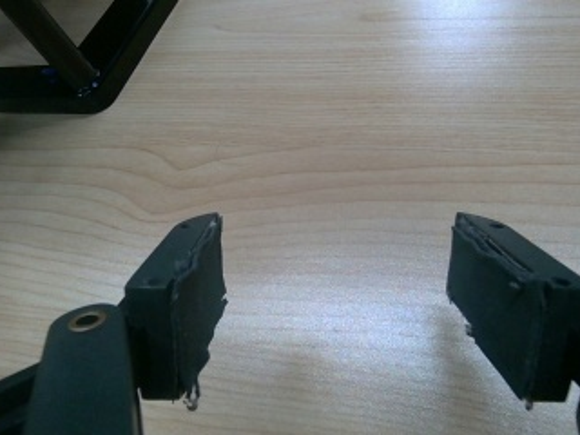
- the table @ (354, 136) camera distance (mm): 175
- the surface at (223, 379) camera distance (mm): 136
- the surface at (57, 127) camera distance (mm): 233
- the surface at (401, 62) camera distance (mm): 191
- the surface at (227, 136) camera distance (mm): 195
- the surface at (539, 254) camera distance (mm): 72
